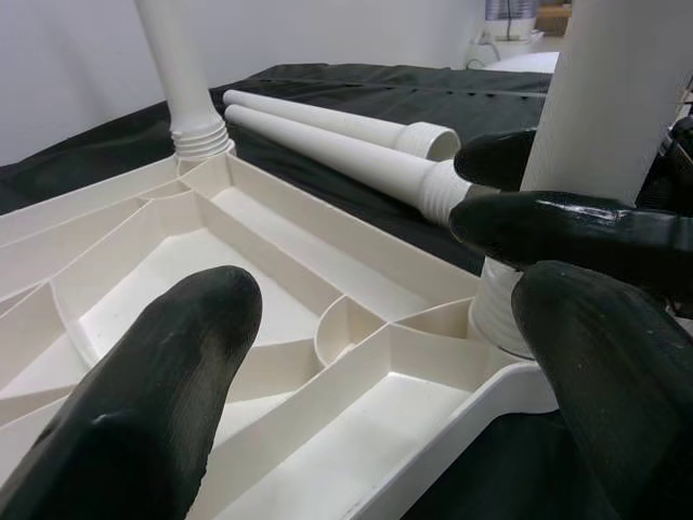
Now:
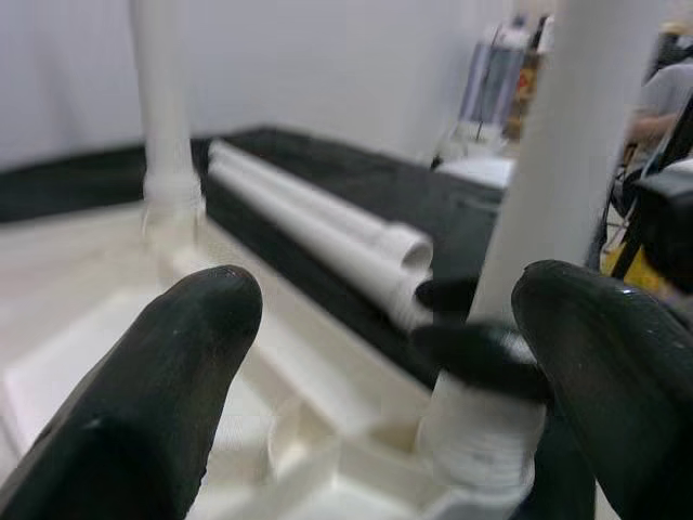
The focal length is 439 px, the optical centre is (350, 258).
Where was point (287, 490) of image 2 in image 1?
[340, 377]
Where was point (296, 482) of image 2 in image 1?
[347, 370]
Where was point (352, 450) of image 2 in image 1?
[400, 336]
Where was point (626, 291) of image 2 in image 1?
on the gripper
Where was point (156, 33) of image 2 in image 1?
out of view
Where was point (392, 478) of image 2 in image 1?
[444, 356]
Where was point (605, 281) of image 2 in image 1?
on the gripper
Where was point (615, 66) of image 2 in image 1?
out of view
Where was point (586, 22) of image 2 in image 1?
out of view
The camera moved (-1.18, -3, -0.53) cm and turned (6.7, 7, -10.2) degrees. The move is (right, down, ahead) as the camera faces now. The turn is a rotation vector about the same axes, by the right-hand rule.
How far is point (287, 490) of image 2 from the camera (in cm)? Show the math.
In image 1: (340, 377)
Lens distortion: small
Corrected for the turn = (340, 377) rotated by (-6.7, -7, 10.2) degrees = (258, 427)
Shift in y = 427 - 490 = -63 px
Pixels from centre = 427 - 258 = 169 px
Depth = (focal length * move down - pixels from centre * move ahead) / shift = (439 * (-3) - 169 * (-0.53)) / (-63) = (-1317 - (-89.57)) / (-63) = -1227.43 / (-63) = 19.5 cm
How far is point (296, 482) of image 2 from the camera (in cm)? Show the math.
In image 1: (347, 370)
Lens distortion: small
Corrected for the turn = (347, 370) rotated by (-6.7, -7, 10.2) degrees = (267, 421)
Shift in y = 421 - 482 = -61 px
Pixels from centre = 421 - 258 = 163 px
Depth = (focal length * move down - pixels from centre * move ahead) / shift = (439 * (-3) - 163 * (-0.53)) / (-61) = (-1317 - (-86.39)) / (-61) = -1230.61 / (-61) = 20.2 cm
